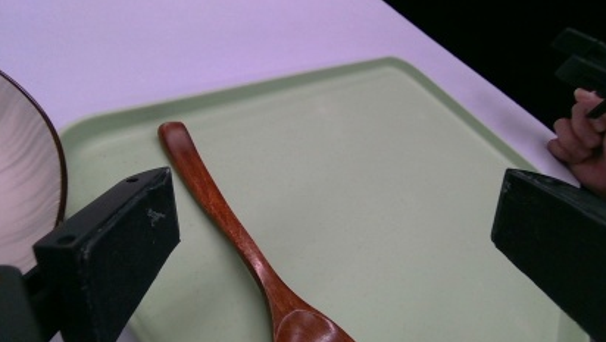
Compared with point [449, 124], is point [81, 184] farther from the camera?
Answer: No.
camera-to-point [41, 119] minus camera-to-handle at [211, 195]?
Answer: -3.7 cm.
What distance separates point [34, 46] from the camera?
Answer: 18.7 cm.
